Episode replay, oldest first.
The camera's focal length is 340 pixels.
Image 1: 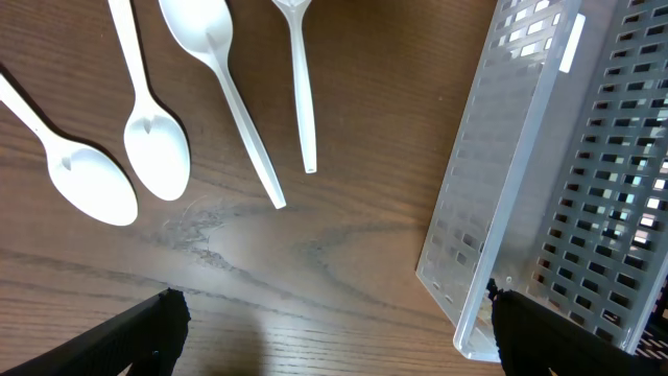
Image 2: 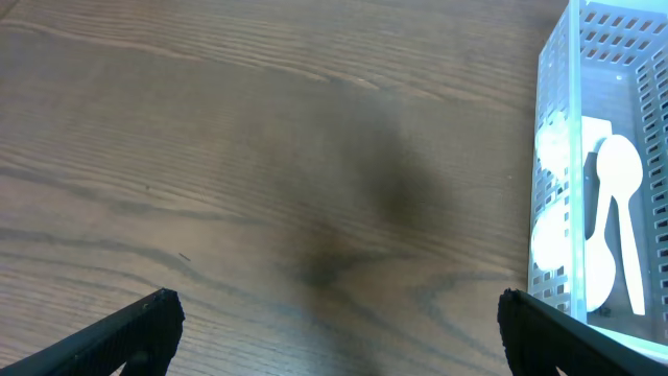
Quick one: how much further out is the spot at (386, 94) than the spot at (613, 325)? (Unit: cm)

Approx. 10.5 centimeters.

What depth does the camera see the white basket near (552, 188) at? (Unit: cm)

Approx. 27.4 centimeters.

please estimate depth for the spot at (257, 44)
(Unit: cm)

Approx. 42.1 centimeters.

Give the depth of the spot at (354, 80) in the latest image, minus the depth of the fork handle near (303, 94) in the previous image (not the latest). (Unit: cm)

15.7 centimeters.

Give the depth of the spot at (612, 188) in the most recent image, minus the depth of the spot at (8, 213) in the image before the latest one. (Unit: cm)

10.9 centimeters.

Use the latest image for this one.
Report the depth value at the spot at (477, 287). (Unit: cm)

Approx. 29.3 centimeters.

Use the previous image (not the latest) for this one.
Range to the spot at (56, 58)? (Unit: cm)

Approx. 20.3 centimeters.

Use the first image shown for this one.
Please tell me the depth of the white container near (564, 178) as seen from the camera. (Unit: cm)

Approx. 28.4 centimeters.

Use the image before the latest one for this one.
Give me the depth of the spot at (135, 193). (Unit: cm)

Approx. 22.5 centimeters.

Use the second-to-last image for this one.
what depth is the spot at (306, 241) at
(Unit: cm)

Approx. 25.7 centimeters.

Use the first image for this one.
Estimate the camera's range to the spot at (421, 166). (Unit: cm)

Approx. 26.4 centimeters.

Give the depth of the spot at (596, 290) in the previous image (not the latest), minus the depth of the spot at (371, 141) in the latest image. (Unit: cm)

-11.2 centimeters.

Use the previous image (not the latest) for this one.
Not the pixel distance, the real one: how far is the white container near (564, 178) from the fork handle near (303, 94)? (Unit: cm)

Approx. 22.9 centimeters.

